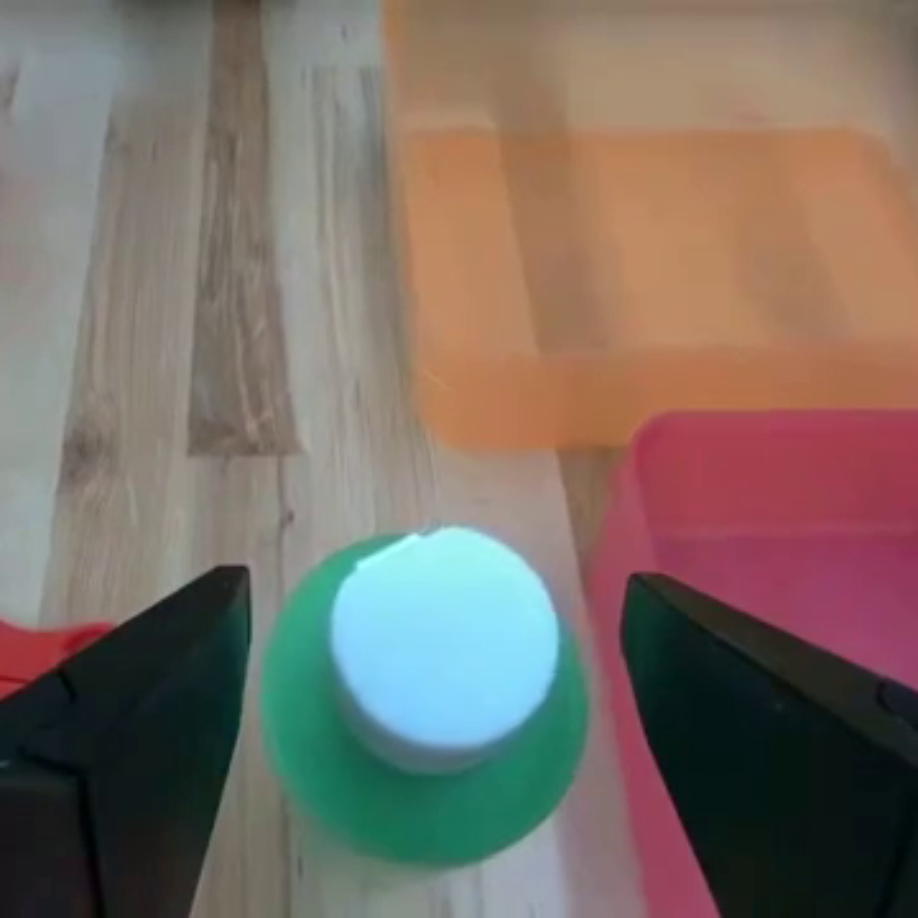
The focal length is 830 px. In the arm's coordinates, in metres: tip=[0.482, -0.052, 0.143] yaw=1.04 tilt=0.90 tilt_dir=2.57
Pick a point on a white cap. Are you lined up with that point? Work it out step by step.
White cap: pixel (434, 648)
Where the gripper would land if it went straight down: (444, 604)
Offset right in the image ≈ -0.003 m
Offset up in the image ≈ -0.009 m
Image right, in the arm's axes = (cos(yaw), sin(yaw)) = (cos(1.04), sin(1.04)) = (0.506, 0.862)
Image up, in the arm's axes = (-sin(yaw), cos(yaw)) = (-0.862, 0.506)
Move = offset right · image right + offset up · image up = -0.003 · (0.506, 0.862) + (-0.009) · (-0.862, 0.506) = (0.006, -0.007) m
Goal = tip + move = (0.482, -0.052) + (0.006, -0.007) = (0.488, -0.059) m
Distance to move = √(0.006² + (-0.007)²) = 0.009 m
Lined up (within 0.02 m)? 0.009 < 0.02, so yes
